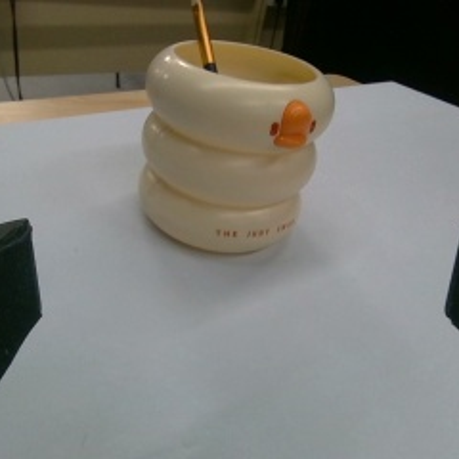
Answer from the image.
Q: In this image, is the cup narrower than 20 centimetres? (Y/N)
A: Y
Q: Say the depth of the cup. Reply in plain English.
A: Measured from the camera, the cup is 19.1 centimetres away.
